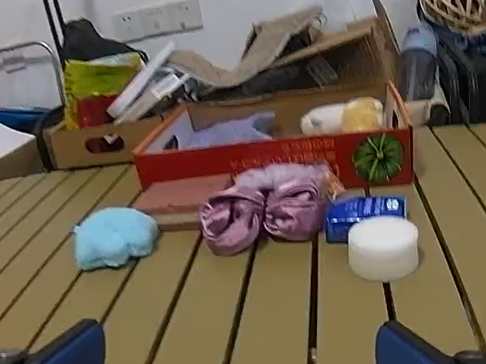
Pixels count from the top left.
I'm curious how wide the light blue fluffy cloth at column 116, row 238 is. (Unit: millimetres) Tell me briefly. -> Around 92 mm across.
